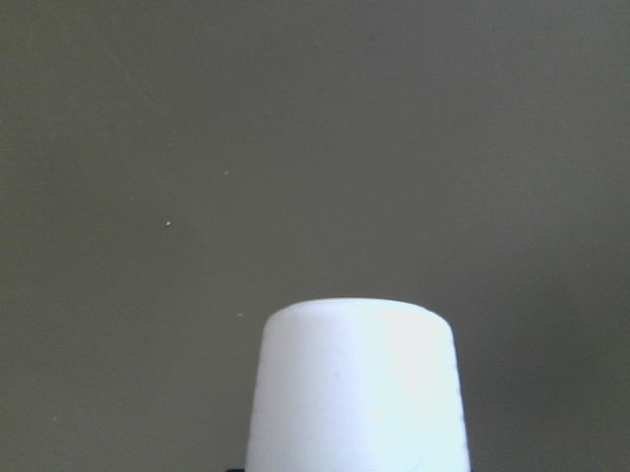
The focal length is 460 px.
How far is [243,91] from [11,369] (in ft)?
0.556

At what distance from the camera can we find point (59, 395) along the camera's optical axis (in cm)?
22.3

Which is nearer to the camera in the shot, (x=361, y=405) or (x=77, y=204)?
(x=361, y=405)

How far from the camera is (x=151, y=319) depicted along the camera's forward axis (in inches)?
8.74

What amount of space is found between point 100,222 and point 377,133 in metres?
0.133

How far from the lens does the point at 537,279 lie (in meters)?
0.260

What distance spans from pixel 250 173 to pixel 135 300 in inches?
3.22

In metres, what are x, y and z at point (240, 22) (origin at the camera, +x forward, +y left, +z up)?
(0.193, 0.031, 0.091)

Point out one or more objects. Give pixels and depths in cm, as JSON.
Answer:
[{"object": "bare table", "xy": [295, 147], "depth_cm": 21.3}]

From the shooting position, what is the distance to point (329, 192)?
0.728 ft

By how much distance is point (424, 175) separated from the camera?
9.02 inches

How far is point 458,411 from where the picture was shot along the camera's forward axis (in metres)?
0.119

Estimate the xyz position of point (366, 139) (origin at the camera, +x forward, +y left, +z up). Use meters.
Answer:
(0.218, -0.024, 0.048)

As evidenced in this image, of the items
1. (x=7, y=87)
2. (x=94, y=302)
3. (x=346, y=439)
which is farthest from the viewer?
(x=94, y=302)

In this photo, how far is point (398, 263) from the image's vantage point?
0.240 metres

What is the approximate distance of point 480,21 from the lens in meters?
0.212

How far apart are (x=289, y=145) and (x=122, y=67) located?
77mm
